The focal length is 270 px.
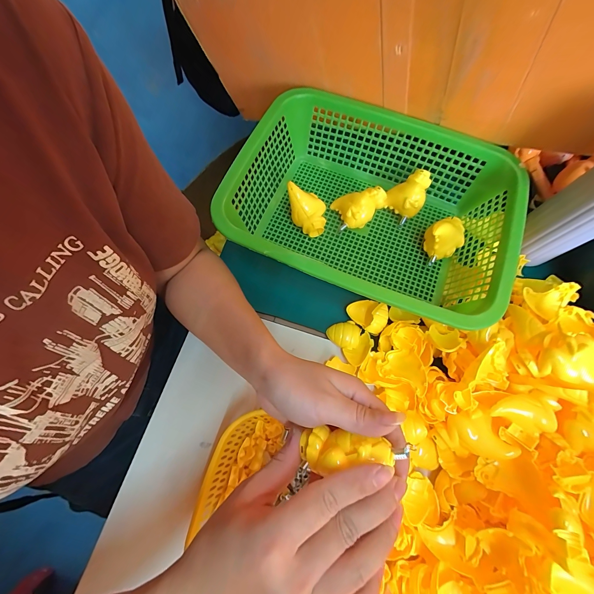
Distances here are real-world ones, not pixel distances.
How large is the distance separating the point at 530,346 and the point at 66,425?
1.509ft

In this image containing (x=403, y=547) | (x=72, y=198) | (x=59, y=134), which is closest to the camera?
(x=59, y=134)

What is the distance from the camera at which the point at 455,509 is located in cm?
27.8

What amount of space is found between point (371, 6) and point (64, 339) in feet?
1.341

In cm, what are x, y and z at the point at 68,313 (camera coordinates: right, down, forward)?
(-17.4, 1.2, 20.9)

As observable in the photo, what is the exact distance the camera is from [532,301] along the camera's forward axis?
0.342 metres

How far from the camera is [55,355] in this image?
21.4 centimetres

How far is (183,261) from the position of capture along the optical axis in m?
0.316

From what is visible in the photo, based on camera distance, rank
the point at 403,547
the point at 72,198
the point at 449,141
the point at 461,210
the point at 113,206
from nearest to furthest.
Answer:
the point at 72,198 < the point at 113,206 < the point at 403,547 < the point at 449,141 < the point at 461,210

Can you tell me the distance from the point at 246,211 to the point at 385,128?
22.5 cm

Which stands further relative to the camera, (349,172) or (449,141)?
(349,172)

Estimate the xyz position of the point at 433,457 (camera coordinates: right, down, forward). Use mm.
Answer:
(155, 183, 312)

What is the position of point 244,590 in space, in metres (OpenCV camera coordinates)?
(-0.028, 0.157, 0.147)

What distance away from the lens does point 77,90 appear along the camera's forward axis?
0.512 ft

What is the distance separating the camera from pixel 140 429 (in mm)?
381

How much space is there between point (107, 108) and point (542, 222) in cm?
46.1

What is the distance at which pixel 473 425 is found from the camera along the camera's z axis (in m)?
0.290

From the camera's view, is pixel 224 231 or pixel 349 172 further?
pixel 349 172

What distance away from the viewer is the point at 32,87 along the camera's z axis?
0.141 m

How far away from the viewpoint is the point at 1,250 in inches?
6.23

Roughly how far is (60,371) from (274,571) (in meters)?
0.215

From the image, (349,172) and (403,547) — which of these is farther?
(349,172)

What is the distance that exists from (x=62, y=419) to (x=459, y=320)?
1.245 ft
